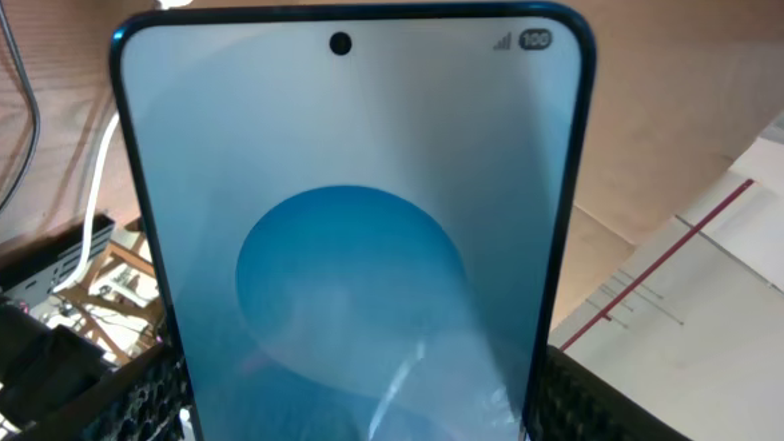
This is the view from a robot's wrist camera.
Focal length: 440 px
Please give the horizontal and the vertical move that line up the jaws with the phone near (351, 214). Shift it 0 millimeters to the left and 38 millimeters up.
